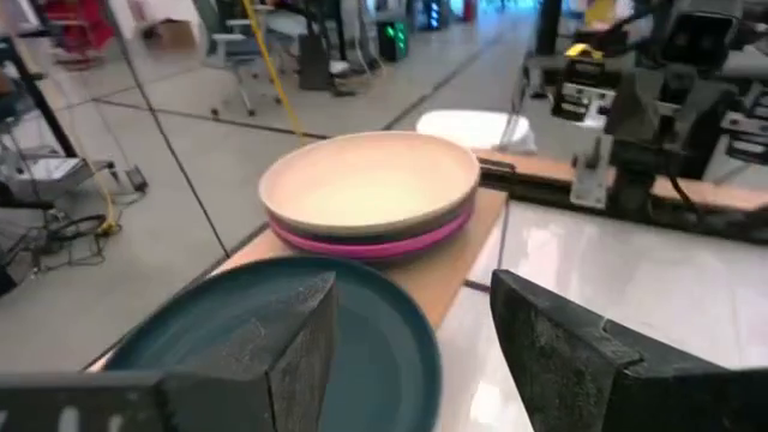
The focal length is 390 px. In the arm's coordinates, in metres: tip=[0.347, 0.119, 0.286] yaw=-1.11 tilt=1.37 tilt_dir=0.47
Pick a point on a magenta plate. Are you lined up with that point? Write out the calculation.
Magenta plate: pixel (372, 250)
Where the gripper would land if lowered straight down: below the picture
Offset right in the picture ≈ -0.027 m
Offset up in the picture ≈ 0.163 m
Picture right, in the arm's axes = (cos(yaw), sin(yaw)) = (cos(-1.11), sin(-1.11)) = (0.445, -0.896)
Picture up, in the arm's axes = (-sin(yaw), cos(yaw)) = (0.896, 0.445)
Move = offset right · picture right + offset up · picture up = -0.027 · (0.445, -0.896) + 0.163 · (0.896, 0.445) = (0.134, 0.097) m
New position = tip + move = (0.347, 0.119) + (0.134, 0.097) = (0.481, 0.216) m
Length of the move = √(0.134² + 0.097²) = 0.165 m
Lined up (within 0.02 m)? 0.165 ≥ 0.02, so no
